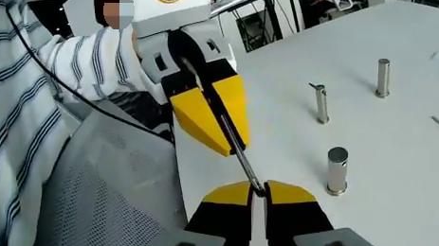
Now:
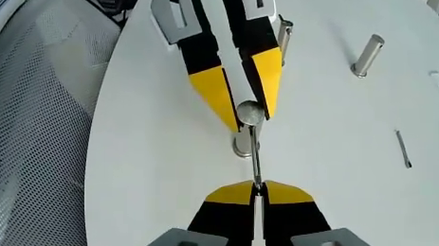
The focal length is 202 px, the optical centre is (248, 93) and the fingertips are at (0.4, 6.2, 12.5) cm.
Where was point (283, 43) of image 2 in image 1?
[322, 103]
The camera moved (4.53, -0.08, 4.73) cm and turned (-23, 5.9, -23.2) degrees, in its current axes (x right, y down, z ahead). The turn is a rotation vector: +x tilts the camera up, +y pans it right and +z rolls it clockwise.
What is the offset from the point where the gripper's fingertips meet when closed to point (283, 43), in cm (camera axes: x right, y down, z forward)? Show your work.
Same point in image 1: (322, 103)
Lens distortion: too large to triangulate
Depth ≈ 22.4 cm
Right of the camera ≈ 3.9 cm
Down from the camera ≈ -5.7 cm
Offset = (right, down, depth) - fingertips = (3.9, -5.7, 22.4) - (0.4, 6.2, 12.5) = (3.5, -11.9, 9.9) cm
Between the fingers? no
